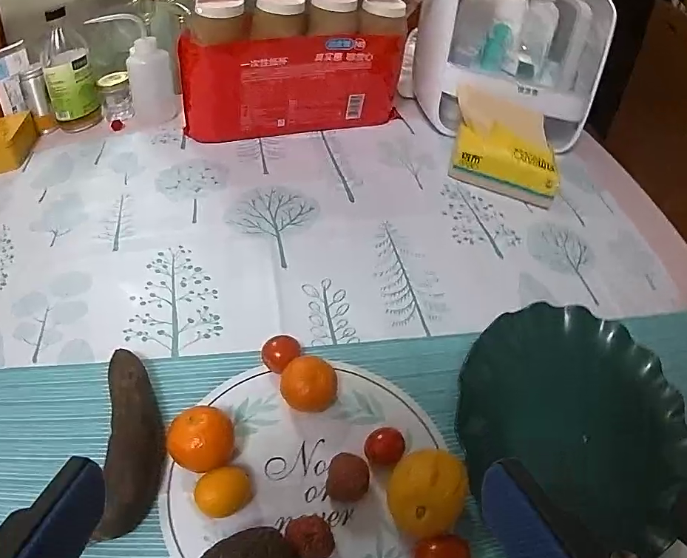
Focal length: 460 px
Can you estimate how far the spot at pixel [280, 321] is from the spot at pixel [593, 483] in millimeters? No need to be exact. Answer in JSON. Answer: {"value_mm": 288}
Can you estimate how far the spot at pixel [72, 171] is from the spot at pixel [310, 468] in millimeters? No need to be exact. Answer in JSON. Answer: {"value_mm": 475}
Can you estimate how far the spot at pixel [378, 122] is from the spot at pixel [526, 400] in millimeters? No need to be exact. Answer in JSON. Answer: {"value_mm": 433}
